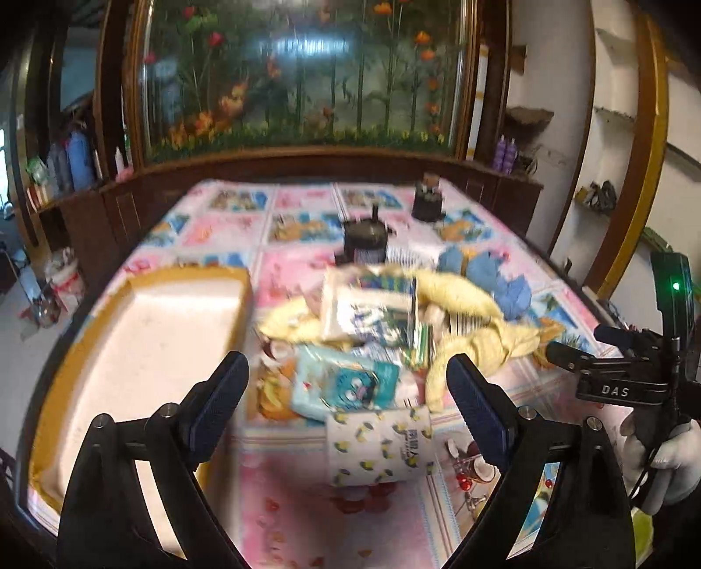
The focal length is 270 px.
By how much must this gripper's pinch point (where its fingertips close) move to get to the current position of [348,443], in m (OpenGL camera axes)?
(0.001, -0.068, -0.025)

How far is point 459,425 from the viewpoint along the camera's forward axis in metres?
0.196

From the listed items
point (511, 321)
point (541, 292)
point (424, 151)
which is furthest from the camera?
point (424, 151)

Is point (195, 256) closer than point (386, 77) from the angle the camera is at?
Yes

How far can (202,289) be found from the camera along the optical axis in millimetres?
289

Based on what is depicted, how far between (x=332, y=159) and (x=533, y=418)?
136.2cm

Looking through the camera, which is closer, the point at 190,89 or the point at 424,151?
the point at 190,89

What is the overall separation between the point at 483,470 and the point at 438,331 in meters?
0.137

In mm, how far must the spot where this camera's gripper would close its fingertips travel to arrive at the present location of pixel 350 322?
101

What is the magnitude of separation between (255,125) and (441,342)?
1.376 m

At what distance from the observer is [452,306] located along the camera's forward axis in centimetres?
25.1

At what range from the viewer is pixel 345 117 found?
1201 mm

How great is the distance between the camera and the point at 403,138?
1.301m

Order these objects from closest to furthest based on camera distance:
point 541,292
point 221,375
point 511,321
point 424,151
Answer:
point 221,375 < point 511,321 < point 541,292 < point 424,151

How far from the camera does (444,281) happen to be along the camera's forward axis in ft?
0.860

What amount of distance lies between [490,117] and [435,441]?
5.797ft

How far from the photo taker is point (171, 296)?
29.1 cm

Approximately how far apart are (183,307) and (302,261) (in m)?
0.174

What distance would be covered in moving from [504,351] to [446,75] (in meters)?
1.569

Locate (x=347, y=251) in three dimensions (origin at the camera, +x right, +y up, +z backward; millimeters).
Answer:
(0, 45, -345)

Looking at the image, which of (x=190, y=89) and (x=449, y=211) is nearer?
(x=449, y=211)

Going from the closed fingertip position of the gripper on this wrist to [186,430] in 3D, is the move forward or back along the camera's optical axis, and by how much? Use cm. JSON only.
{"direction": "back", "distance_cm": 7.1}

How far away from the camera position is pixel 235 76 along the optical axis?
0.927 m

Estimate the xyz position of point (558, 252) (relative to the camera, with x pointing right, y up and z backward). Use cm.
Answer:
(114.9, 18.3, -113.0)

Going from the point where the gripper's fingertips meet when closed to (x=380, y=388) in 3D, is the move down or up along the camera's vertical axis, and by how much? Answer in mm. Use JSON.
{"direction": "down", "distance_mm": 43}

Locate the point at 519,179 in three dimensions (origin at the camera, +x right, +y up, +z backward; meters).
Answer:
(1.029, 0.641, -1.286)

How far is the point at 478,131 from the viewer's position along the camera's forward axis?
1366mm
